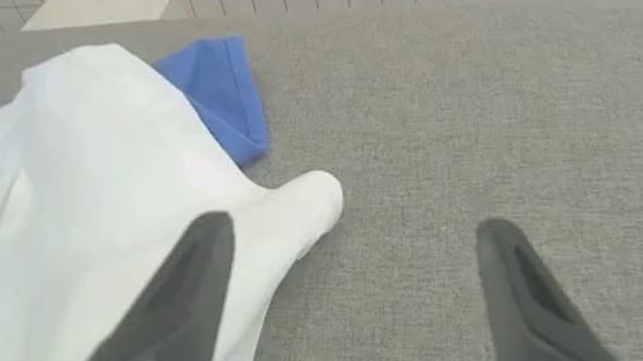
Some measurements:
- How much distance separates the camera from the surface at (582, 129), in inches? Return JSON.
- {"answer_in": 10.4}
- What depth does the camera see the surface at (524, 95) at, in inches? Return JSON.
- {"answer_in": 11.3}
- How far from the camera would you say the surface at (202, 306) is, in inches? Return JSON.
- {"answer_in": 3.5}
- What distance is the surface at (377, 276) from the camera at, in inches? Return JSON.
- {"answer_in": 8.8}
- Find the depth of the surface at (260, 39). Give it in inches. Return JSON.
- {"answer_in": 14.3}
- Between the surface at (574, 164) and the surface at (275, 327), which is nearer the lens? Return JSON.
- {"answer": "surface at (275, 327)"}
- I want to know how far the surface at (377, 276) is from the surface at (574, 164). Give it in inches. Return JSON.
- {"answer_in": 3.8}
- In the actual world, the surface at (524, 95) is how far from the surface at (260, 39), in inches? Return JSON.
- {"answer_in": 6.2}
